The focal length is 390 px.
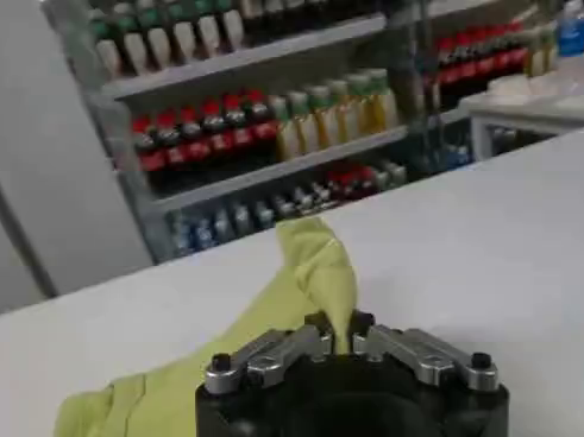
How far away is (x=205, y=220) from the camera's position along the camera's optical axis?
1.432 metres

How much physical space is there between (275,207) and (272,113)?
0.329m

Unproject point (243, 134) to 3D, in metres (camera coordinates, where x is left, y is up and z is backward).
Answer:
(0.152, 0.264, -1.254)

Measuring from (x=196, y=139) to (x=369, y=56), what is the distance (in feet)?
2.317

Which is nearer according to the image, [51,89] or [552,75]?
[552,75]

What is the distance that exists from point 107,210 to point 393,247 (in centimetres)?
162.6

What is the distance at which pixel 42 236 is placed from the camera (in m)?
1.773

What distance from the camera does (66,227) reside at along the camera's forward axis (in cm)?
177.8

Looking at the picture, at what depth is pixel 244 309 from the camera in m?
0.419

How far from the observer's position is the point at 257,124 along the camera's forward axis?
1.267 metres

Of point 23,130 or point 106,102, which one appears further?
point 23,130

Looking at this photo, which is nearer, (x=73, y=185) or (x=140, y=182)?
(x=140, y=182)

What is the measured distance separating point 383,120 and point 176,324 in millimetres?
1102

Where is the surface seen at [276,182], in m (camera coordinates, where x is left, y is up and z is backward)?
(0.057, 0.138, -1.510)

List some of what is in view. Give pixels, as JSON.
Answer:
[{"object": "T-shirt", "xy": [297, 273]}]

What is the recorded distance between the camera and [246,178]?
1.306 metres

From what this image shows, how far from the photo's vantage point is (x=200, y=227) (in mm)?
1395

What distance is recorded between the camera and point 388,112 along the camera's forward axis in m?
1.328
